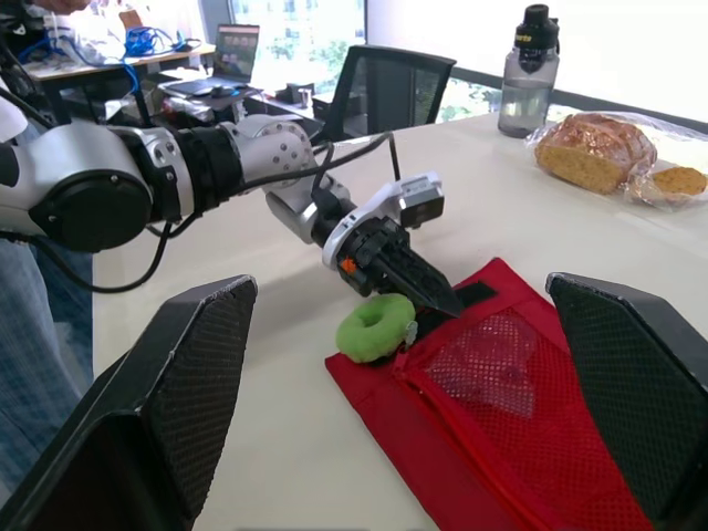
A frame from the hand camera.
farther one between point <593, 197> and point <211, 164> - point <593, 197>
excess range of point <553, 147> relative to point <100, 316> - 17.4 cm
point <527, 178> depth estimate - 59.7 cm
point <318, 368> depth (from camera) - 33.4 cm
